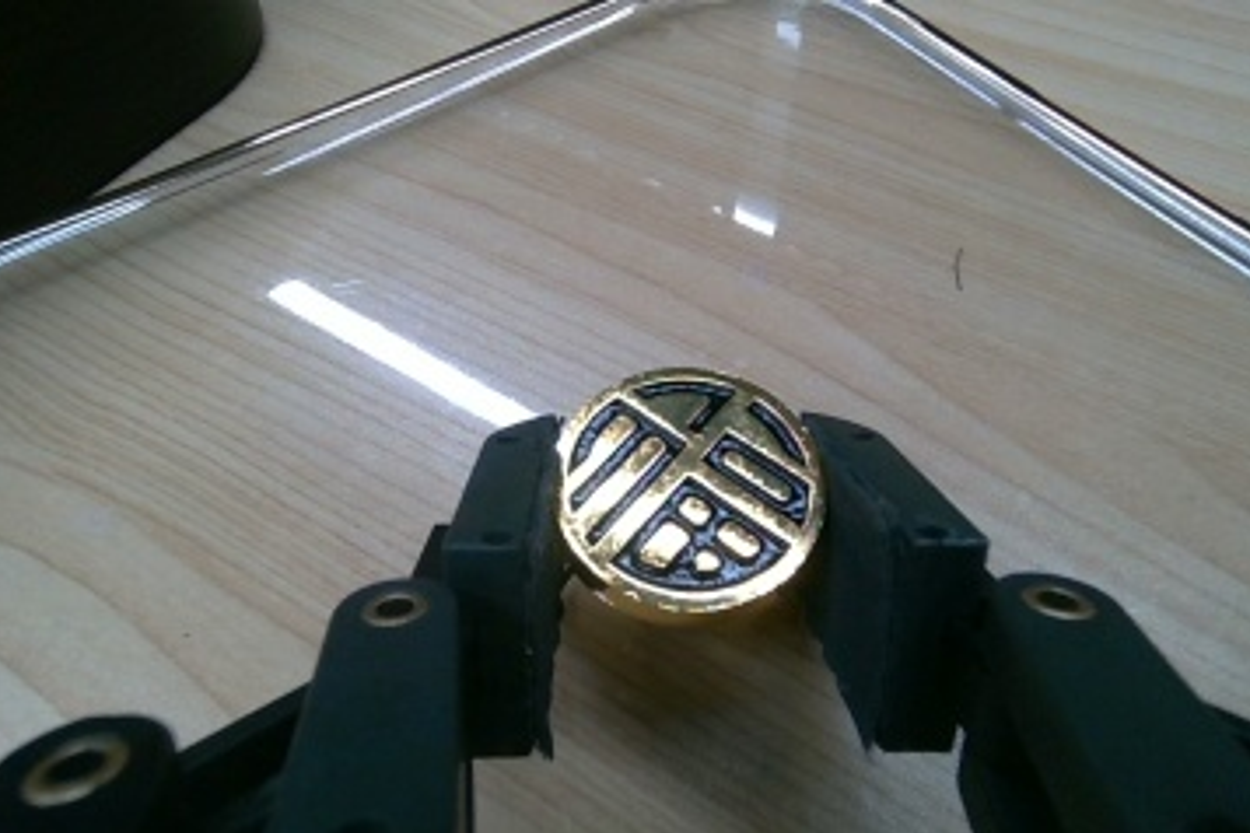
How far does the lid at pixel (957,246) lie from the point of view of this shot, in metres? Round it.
0.15
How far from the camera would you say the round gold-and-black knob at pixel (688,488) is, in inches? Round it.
3
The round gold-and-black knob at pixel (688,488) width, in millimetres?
26
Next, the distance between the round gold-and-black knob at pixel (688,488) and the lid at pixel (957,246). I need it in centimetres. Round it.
10
